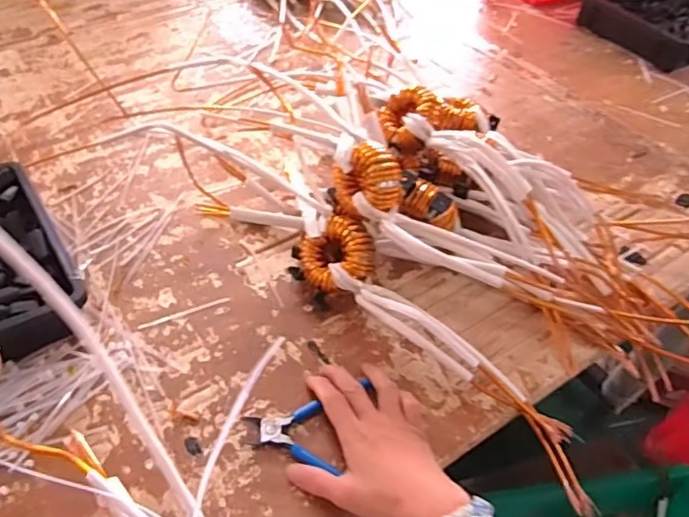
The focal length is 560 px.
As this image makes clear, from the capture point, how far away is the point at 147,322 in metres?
0.564

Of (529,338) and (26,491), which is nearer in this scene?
(26,491)

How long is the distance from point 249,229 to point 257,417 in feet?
0.816

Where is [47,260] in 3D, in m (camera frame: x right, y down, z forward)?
(-0.289, 0.002, 0.522)

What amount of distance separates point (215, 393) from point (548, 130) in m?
0.640

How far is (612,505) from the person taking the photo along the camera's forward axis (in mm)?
988

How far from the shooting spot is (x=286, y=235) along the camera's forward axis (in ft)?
2.201

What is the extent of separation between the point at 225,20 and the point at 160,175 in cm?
42.5

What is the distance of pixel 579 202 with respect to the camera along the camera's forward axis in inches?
26.73

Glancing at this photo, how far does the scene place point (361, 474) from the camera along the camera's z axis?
1.460ft

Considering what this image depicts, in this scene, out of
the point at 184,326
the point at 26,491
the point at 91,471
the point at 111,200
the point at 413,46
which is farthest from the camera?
the point at 413,46

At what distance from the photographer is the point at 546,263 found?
62.5cm

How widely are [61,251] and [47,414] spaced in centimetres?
15.6

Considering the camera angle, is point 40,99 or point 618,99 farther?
point 618,99

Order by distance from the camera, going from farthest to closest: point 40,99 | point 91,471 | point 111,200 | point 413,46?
1. point 413,46
2. point 40,99
3. point 111,200
4. point 91,471

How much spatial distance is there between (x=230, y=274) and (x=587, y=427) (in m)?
0.946

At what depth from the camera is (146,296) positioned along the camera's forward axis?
58.6cm

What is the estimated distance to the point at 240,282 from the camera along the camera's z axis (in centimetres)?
61.5

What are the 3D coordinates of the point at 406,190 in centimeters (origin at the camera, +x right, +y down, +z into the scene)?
(6.4, -7.3, 62.4)

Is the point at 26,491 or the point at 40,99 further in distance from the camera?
the point at 40,99

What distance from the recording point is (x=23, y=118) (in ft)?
2.519

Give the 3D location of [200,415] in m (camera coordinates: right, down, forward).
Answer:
(-0.133, 0.144, 0.501)

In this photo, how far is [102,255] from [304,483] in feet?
1.126
